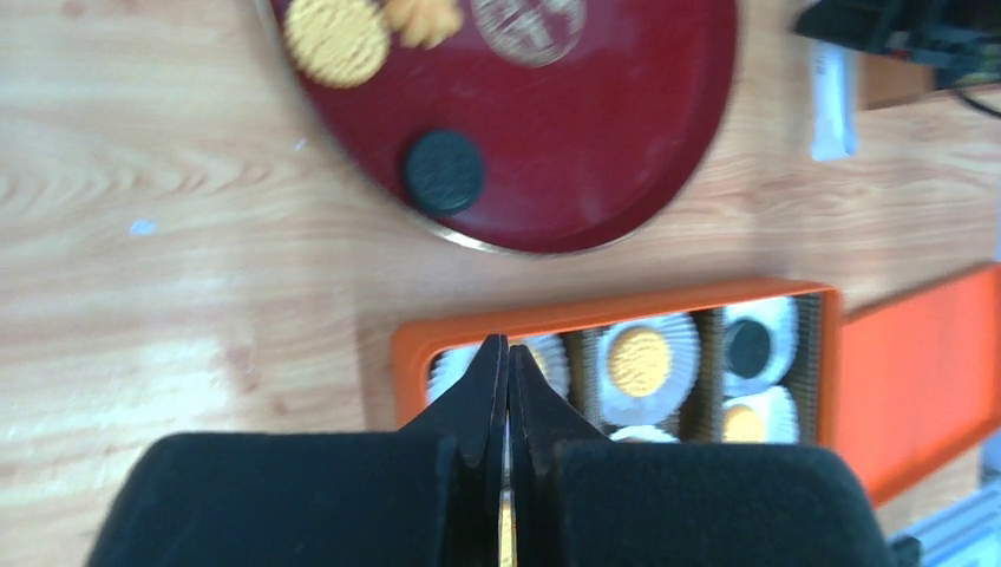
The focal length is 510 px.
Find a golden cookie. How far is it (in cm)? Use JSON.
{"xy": [335, 28], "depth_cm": 24.8}
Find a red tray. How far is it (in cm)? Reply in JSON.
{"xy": [586, 103], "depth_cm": 32.7}
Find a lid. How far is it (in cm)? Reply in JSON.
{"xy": [918, 380], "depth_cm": 53.9}
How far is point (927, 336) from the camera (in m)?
0.537
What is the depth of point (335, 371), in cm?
28.2
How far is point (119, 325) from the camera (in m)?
0.237
